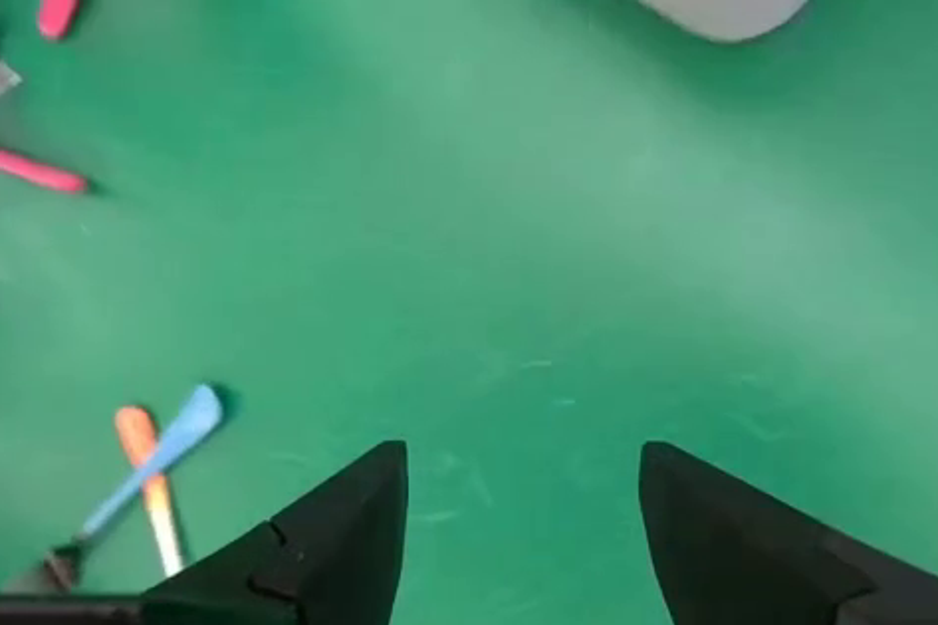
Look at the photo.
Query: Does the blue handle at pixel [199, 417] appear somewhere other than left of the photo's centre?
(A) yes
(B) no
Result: B
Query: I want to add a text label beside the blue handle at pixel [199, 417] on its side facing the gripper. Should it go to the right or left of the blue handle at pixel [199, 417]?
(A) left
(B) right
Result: B
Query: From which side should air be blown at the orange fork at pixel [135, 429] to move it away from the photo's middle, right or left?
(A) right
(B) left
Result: A
